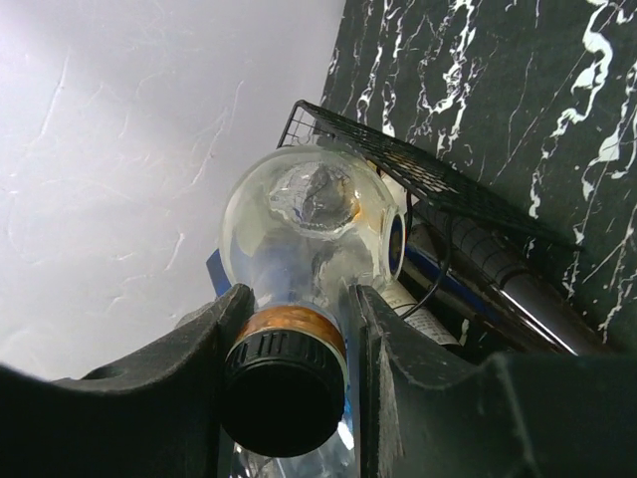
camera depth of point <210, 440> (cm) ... 9.0
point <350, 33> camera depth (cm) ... 60.9
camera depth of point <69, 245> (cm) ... 54.7
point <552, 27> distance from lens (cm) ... 34.6
